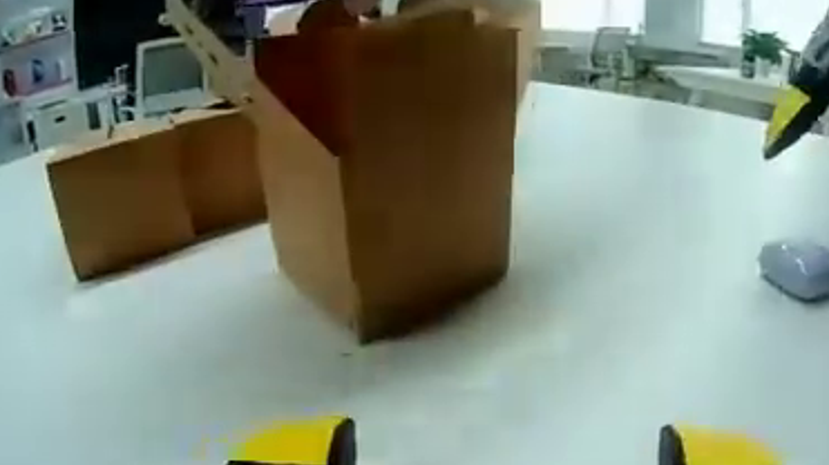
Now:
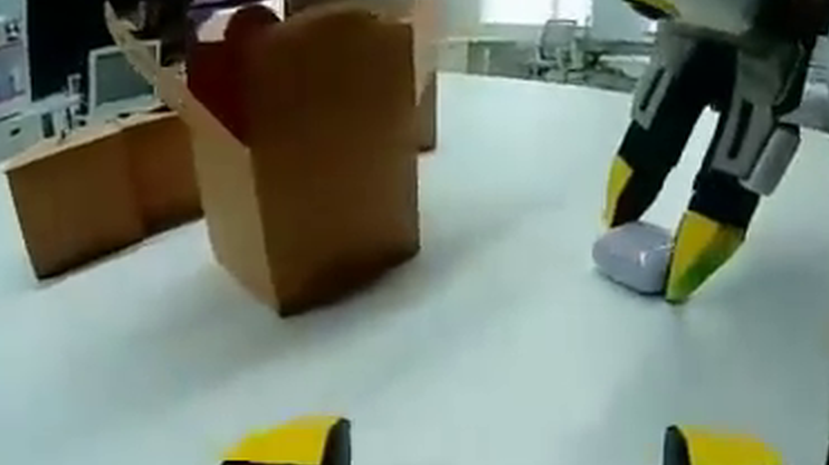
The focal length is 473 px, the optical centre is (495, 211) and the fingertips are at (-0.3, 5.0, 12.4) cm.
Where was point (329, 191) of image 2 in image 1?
[423, 205]
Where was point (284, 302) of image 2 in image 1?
[368, 322]
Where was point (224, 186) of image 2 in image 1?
[297, 193]
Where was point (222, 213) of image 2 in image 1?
[291, 221]
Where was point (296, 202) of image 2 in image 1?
[386, 216]
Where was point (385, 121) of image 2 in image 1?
[487, 131]
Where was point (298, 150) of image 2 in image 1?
[392, 160]
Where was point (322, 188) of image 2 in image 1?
[416, 202]
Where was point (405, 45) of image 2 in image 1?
[510, 51]
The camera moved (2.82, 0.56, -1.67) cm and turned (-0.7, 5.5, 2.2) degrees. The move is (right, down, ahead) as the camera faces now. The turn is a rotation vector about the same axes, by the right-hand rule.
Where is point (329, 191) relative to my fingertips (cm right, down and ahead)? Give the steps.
Match in image 1: (423, 205)
Lens distortion: too large to triangulate
Estimated depth ≈ 21.3 cm
Right of the camera ≈ -7.8 cm
Down from the camera ≈ -1.0 cm
From the fingertips = (right, down, depth) - fingertips = (-7.8, -1.0, 21.3) - (-0.3, 5.0, 12.4) = (-7.5, -6.0, 8.9) cm
If I closed now, would that point be between the fingertips? no
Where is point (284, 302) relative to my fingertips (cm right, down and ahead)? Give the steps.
Match in image 1: (368, 322)
Lens distortion: too large to triangulate
Estimated depth ≈ 20.6 cm
Right of the camera ≈ -10.0 cm
Down from the camera ≈ 4.3 cm
From the fingertips = (right, down, depth) - fingertips = (-10.0, 4.3, 20.6) - (-0.3, 5.0, 12.4) = (-9.7, -0.7, 8.2) cm
If I closed now, would that point be between the fingertips? no
